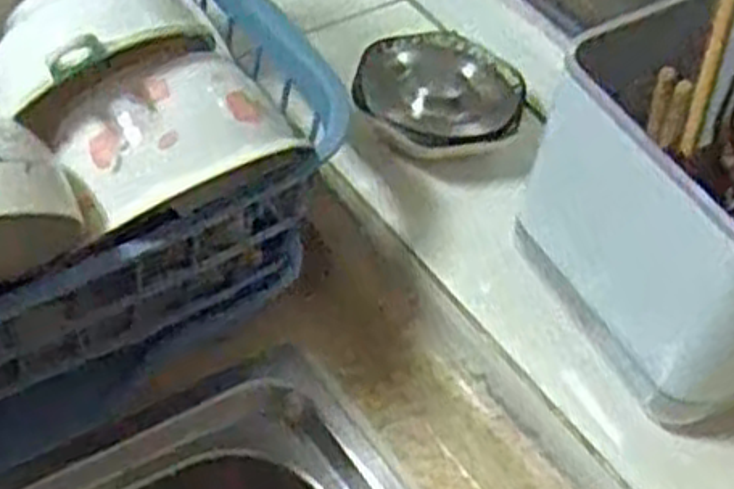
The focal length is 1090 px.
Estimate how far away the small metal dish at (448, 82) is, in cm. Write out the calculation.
Opposite edges: (350, 89), (526, 89)
Physical span ≈ 10.0 cm
Span in pixels = 526 - 350 = 176 px
Depth = focal length × physical span / span in pixels = 1090 × 10.0 / 176 = 61.9 cm
